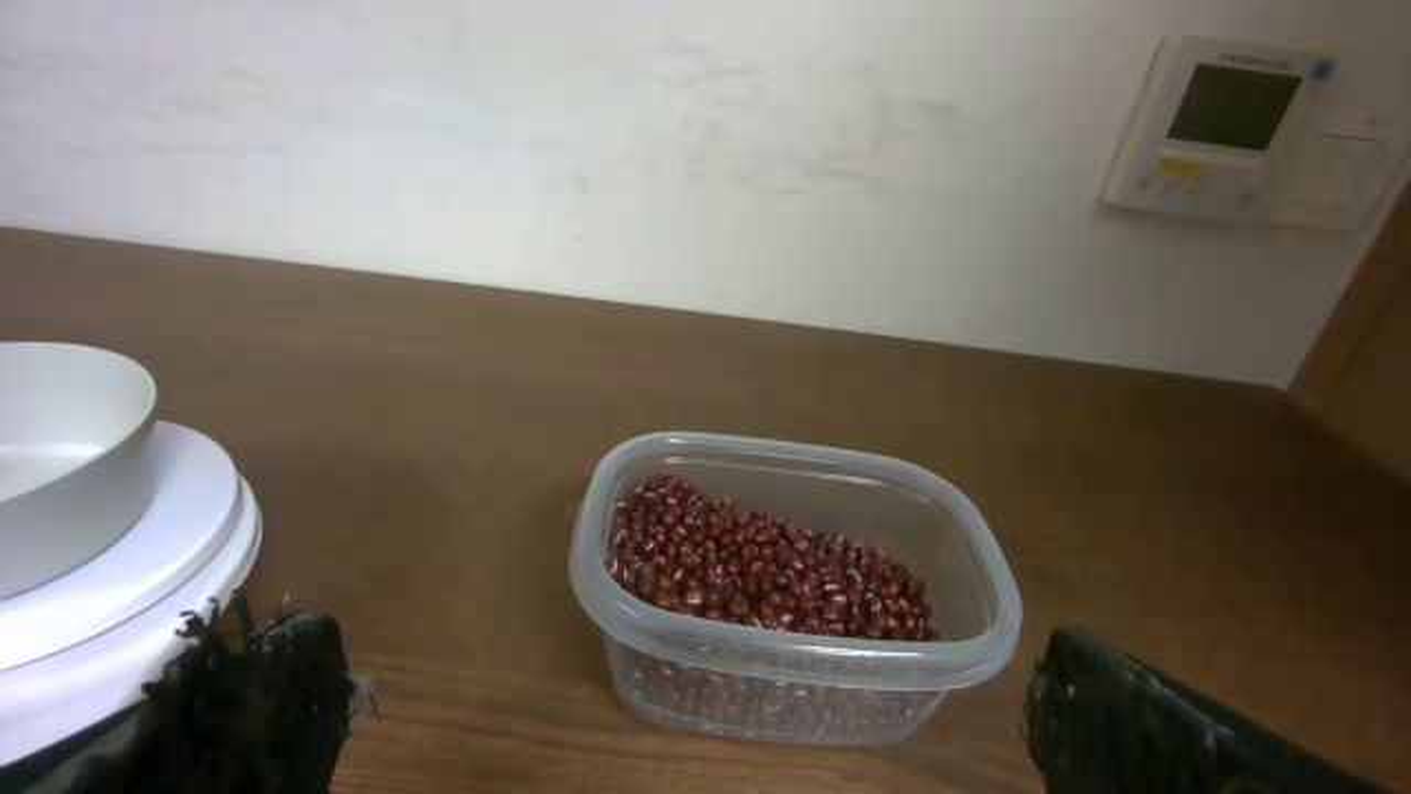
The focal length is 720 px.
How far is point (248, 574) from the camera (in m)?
0.309
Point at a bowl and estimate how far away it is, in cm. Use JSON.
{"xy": [76, 389], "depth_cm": 29.4}
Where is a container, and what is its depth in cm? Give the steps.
Pixel: (722, 680)
Edges: (572, 566), (1020, 622)
Apparent span = sqrt((1020 - 572)**2 + (622 - 566)**2) = 451 px
Physical span ~ 15.2 cm
Depth = focal length * physical span / apparent span = 720 * 15.2 / 451 = 24.3 cm
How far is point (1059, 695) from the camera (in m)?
0.090
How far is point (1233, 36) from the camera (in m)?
0.510
